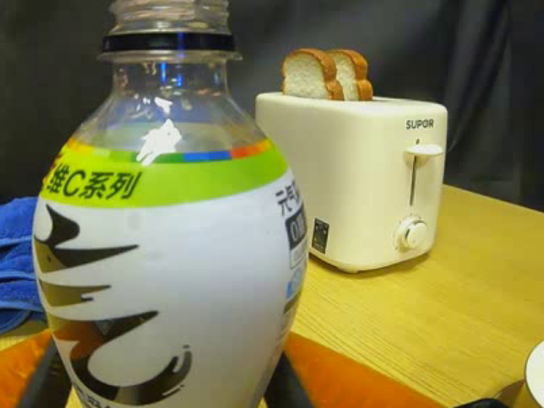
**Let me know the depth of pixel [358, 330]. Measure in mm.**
321 mm or so.

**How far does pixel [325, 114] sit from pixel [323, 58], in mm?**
My estimate is 90 mm.

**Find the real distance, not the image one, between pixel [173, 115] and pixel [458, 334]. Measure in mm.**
Looks like 316 mm.

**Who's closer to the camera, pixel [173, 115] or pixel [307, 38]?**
Pixel [173, 115] sits closer.

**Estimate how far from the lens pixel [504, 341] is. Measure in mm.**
Approximately 293 mm.

